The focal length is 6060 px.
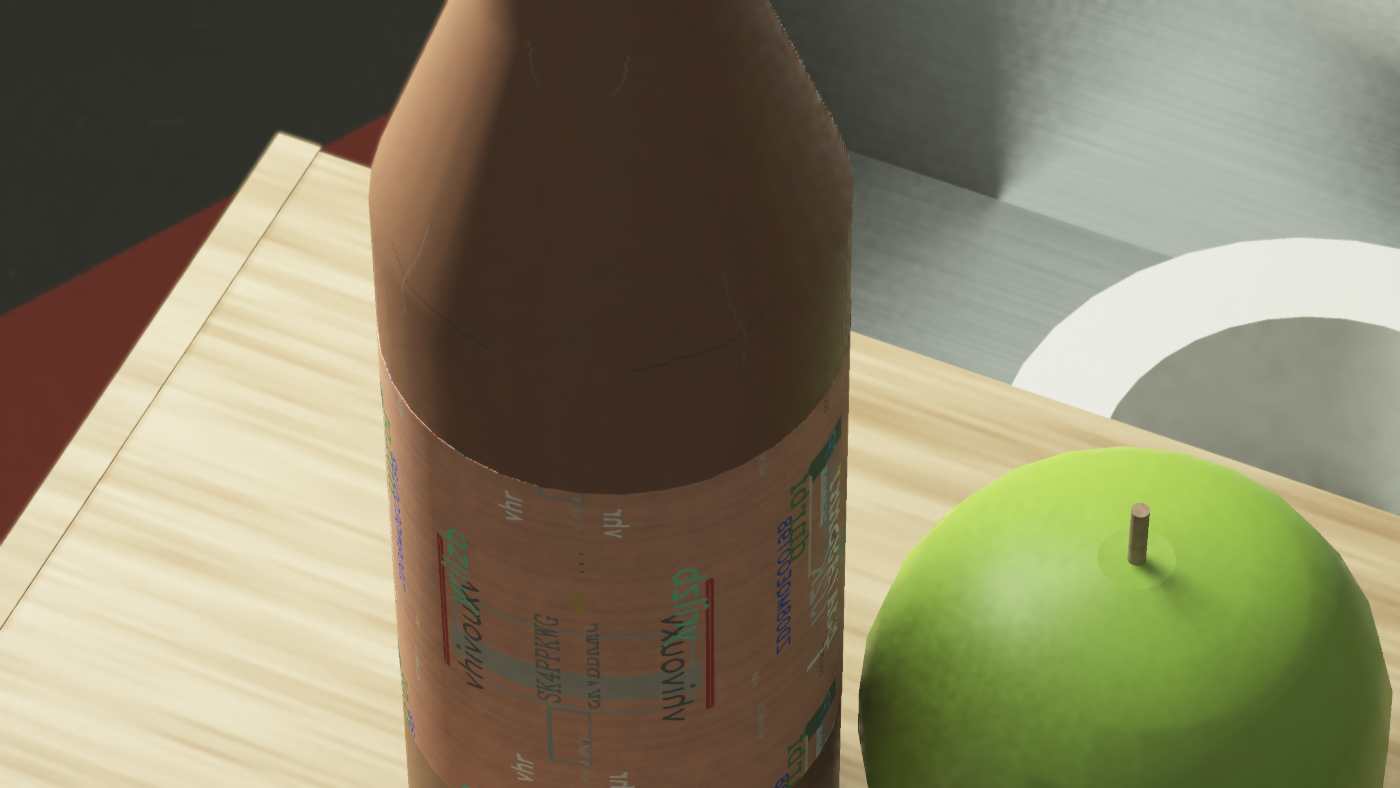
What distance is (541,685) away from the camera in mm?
779

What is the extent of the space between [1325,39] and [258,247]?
212 millimetres

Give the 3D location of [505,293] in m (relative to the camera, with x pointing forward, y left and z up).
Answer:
(0.727, 0.023, 0.012)

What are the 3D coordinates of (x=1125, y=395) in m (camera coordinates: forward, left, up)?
(1.015, -0.071, 0.000)

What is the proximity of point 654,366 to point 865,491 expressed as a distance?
17.0 centimetres

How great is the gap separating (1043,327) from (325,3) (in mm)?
1847

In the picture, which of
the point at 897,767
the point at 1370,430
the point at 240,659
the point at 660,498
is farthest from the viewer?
the point at 1370,430

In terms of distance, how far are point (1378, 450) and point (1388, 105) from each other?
6.0cm

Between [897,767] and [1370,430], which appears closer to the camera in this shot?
[897,767]

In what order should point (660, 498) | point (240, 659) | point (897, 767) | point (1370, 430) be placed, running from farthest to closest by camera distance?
point (1370, 430) > point (240, 659) > point (897, 767) > point (660, 498)

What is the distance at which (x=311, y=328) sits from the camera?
36.07 inches

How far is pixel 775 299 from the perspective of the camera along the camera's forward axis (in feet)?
2.404

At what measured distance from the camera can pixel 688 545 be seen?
75.7 centimetres

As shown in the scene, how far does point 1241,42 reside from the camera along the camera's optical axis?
105.0cm

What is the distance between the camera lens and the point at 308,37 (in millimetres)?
2896

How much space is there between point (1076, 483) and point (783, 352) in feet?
0.282

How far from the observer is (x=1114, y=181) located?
1090 millimetres

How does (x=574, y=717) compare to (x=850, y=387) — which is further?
(x=850, y=387)

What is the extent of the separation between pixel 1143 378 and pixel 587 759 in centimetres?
25.2

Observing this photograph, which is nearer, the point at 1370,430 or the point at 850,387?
the point at 850,387

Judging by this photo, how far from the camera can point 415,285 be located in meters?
0.736

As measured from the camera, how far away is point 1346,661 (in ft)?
2.642

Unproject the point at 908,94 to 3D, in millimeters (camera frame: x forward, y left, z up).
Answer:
(1097, -38, 54)
